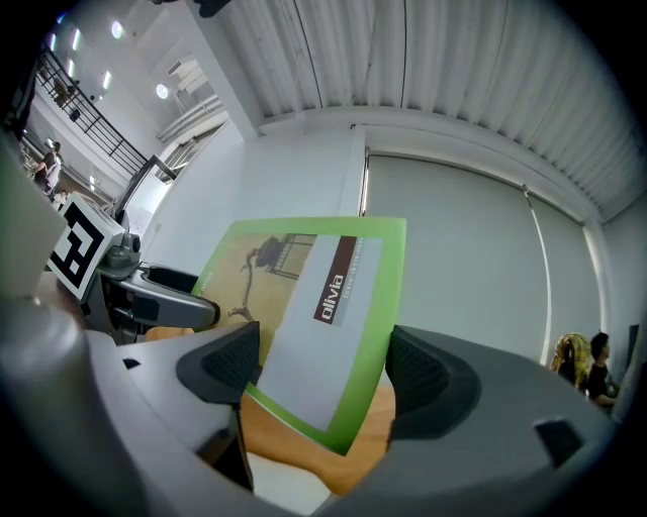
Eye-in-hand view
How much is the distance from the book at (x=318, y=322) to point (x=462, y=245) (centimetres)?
They're about 105.7 centimetres apart.
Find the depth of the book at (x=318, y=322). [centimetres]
Around 8.5 centimetres.
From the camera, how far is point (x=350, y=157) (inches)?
It's roughly 34.7 inches from the lens.
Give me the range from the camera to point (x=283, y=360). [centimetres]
I'd estimate 8.0 centimetres.
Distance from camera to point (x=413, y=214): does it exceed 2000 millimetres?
Nope.
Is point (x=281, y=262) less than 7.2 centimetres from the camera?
Nope.
